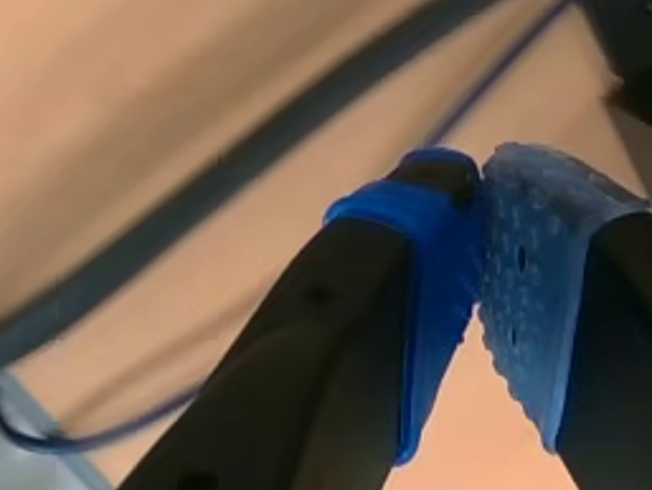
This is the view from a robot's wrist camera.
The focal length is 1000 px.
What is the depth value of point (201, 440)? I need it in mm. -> I'd say 77 mm.
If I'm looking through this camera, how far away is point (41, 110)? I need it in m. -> It's 0.323 m away.
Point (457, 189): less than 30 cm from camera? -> Yes.
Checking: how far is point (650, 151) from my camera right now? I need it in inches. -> Its depth is about 13.2 in.
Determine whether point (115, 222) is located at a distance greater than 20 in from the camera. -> No.
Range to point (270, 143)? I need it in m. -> Point (270, 143) sits about 0.313 m away.
